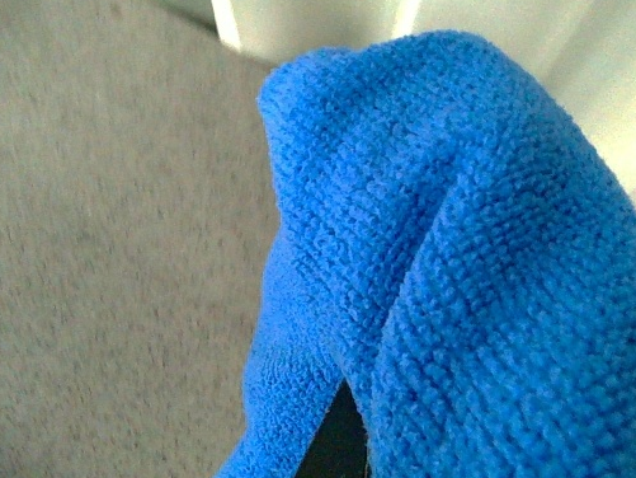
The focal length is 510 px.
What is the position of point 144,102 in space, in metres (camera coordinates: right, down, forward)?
(-0.146, -0.115, 0.432)

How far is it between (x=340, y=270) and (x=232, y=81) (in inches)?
15.92

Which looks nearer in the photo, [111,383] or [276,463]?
[276,463]

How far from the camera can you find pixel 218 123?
427 millimetres

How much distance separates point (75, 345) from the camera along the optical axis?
35.8 centimetres

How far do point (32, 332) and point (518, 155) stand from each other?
1.245ft

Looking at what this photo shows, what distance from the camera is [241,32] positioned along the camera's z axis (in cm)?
42.7

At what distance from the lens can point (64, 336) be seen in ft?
1.18

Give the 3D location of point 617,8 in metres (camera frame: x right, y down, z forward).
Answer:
(0.152, -0.117, 0.251)

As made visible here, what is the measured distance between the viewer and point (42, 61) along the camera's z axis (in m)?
0.44

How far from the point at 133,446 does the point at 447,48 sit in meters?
0.34

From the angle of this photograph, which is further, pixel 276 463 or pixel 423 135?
pixel 276 463

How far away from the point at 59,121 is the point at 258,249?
7.86 inches

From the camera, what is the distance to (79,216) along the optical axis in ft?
1.29

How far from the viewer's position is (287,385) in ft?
0.36

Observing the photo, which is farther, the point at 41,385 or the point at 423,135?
the point at 41,385

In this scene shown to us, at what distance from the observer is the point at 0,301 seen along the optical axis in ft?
1.20

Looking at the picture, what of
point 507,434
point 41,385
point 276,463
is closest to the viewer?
point 507,434

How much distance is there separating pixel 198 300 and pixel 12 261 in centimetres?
14.1

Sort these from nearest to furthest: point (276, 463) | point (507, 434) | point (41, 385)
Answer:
point (507, 434), point (276, 463), point (41, 385)

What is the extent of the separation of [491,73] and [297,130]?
3.0 cm

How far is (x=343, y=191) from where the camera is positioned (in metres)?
0.07

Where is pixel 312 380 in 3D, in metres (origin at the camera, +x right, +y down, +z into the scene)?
(-0.001, 0.029, 0.102)
